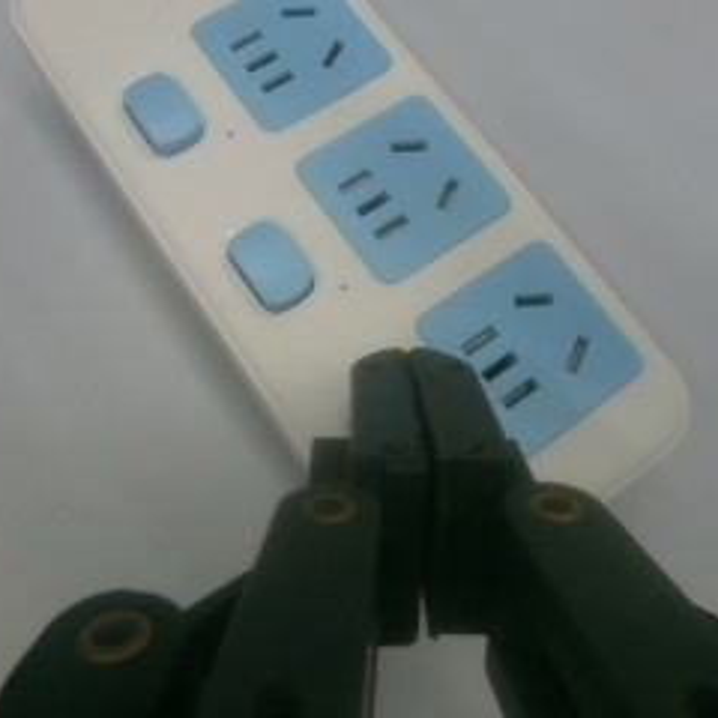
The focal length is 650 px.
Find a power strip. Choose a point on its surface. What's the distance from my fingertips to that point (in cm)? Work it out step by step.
Where the fingertips would meet: at (400, 396), depth ~ 11.2 cm
Power strip: at (351, 234), depth ~ 13.2 cm
Ahead = object depth - fingertip depth = 13.2 - 11.2 = 2.0 cm
Right of the fingertips ~ -0.8 cm
Down from the fingertips ~ -3.2 cm
Distance = sqrt(ahead**2 + right**2 + down**2) = sqrt(2.0**2 + (-0.8)**2 + (-3.2)**2) = 3.9 cm
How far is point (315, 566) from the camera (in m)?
0.062
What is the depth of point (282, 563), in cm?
6.2
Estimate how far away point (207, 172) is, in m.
0.135
